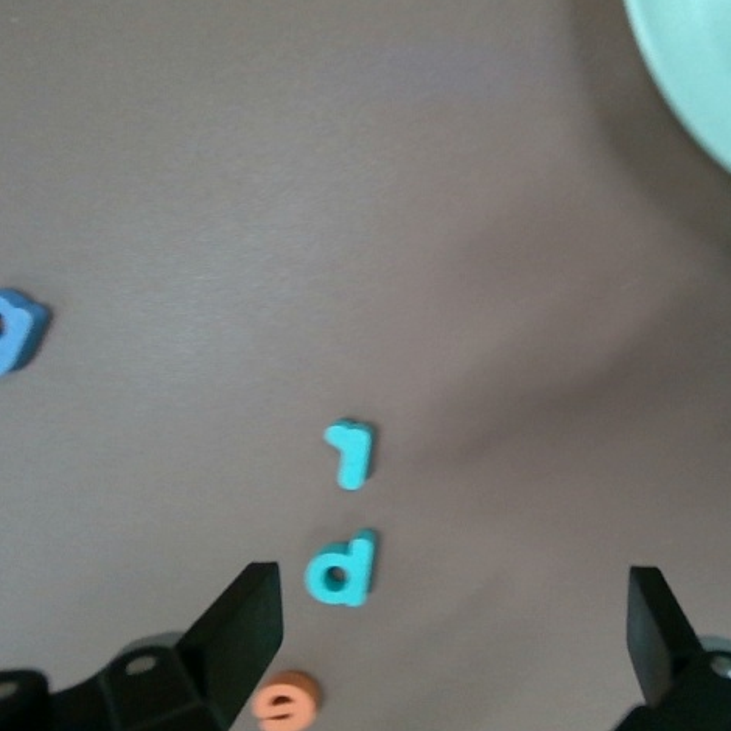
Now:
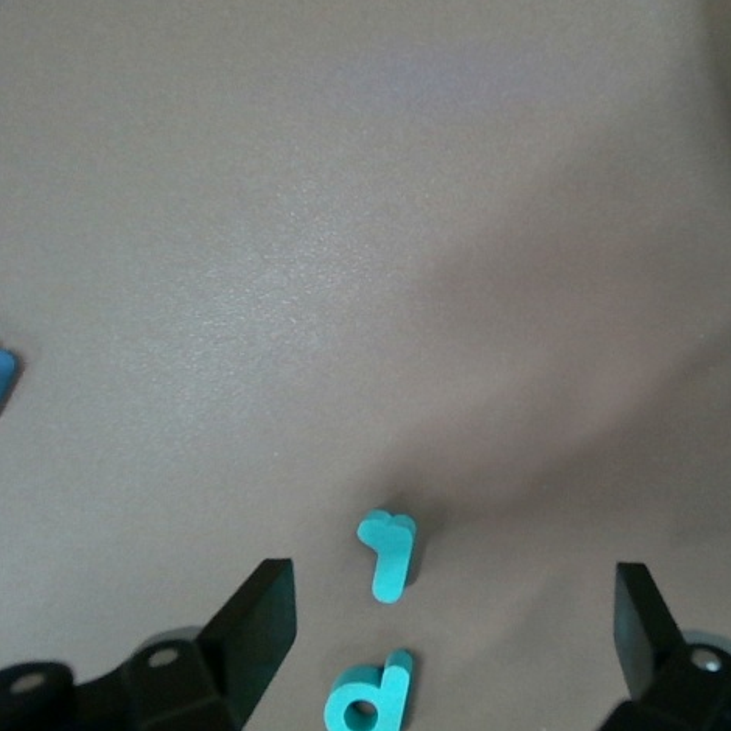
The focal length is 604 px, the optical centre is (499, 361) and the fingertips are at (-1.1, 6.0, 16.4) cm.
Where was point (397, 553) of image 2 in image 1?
[357, 451]
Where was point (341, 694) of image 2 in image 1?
[318, 562]
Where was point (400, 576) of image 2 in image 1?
[361, 469]
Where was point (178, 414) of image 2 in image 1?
[179, 352]
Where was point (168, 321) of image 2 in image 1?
[170, 277]
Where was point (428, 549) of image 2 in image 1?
[383, 449]
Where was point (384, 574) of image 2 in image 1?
[347, 468]
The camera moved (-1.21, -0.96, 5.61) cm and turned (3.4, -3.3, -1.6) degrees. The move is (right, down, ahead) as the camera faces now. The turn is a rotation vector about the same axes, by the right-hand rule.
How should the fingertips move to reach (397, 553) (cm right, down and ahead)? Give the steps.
Same point in image 1: (357, 451)
Lens distortion: small
Without the rotation = (357, 451) rotated by (-3.4, 3.3, 1.6) degrees = (389, 483)
Shift in y = 483 - 553 = -70 px
Pixels from centre = 483 - 361 = 122 px
Depth = (focal length * move down - pixels from centre * move ahead) / shift = (604 * (-0.96) - 122 * 5.61) / (-70) = (-579.84 - 684.42) / (-70) = -1264.26 / (-70) = 18.1 cm
Right of the camera = (x - centre x) * depth / focal length = (397 - 499) * 18.1 / 604 = -3.1 cm
Down from the camera = (y - centre y) * depth / focal length = (553 - 361) * 18.1 / 604 = 5.8 cm
Offset = (right, down, depth) - fingertips = (-3.1, 5.8, 18.1) - (-1.1, 6.0, 16.4) = (-2.0, -0.2, 1.7) cm
Between the fingers? no
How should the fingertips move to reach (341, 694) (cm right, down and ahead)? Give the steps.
Same point in image 1: (318, 562)
Lens distortion: small
Without the rotation = (318, 562) rotated by (-3.4, 3.3, 1.6) degrees = (346, 594)
Shift in y = 594 - 694 = -100 px
Pixels from centre = 594 - 361 = 233 px
Depth = (focal length * move down - pixels from centre * move ahead) / shift = (604 * (-0.96) - 233 * 5.61) / (-100) = (-579.84 - 1307.13) / (-100) = -1886.97 / (-100) = 18.9 cm
Right of the camera = (x - centre x) * depth / focal length = (341 - 499) * 18.9 / 604 = -4.9 cm
Down from the camera = (y - centre y) * depth / focal length = (694 - 361) * 18.9 / 604 = 10.4 cm
Offset = (right, down, depth) - fingertips = (-4.9, 10.4, 18.9) - (-1.1, 6.0, 16.4) = (-3.8, 4.4, 2.5) cm
Between the fingers? no
